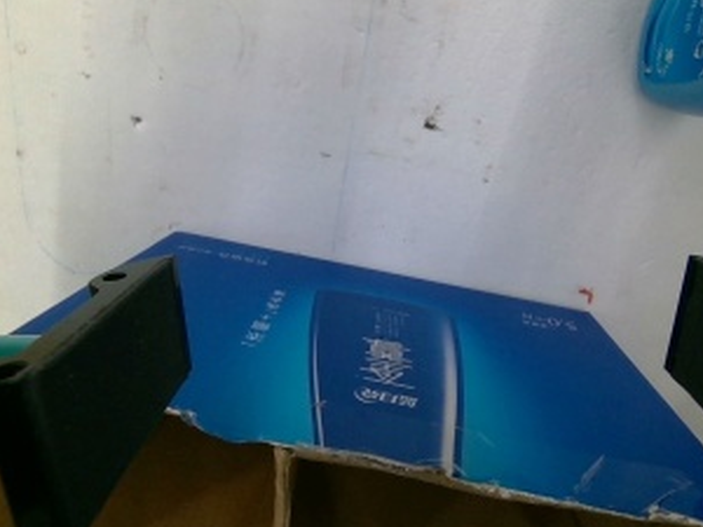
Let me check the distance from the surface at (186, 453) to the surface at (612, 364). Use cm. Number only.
21.4

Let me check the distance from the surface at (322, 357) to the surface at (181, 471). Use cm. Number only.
11.6

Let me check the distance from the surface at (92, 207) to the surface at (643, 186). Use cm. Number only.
30.5

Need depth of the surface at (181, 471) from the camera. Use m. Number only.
0.251

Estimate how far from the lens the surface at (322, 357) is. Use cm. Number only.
18.8

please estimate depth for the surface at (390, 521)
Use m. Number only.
0.242

